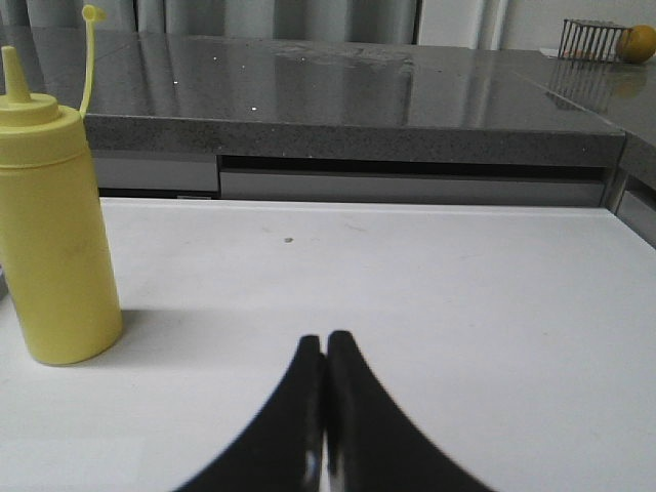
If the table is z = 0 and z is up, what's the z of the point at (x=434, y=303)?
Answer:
Roughly 0 millimeters
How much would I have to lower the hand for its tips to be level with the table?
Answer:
Roughly 167 millimeters
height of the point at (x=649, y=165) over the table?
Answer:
Roughly 76 millimeters
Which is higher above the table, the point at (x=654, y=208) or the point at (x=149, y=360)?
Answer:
The point at (x=654, y=208)
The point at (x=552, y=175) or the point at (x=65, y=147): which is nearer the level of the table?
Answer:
The point at (x=552, y=175)
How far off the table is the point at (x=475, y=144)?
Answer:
Roughly 79 millimeters
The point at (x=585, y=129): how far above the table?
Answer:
Roughly 95 millimeters
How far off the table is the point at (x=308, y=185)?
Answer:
Roughly 18 millimeters
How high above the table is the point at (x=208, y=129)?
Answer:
Roughly 87 millimeters
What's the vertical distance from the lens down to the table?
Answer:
Roughly 250 millimeters
